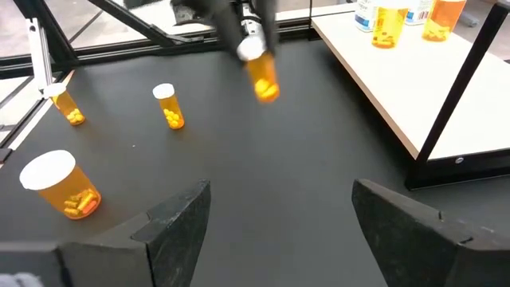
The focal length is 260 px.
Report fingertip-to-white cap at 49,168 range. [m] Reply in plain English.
The white cap at 49,168 lies roughly 0.254 metres from the fingertips.
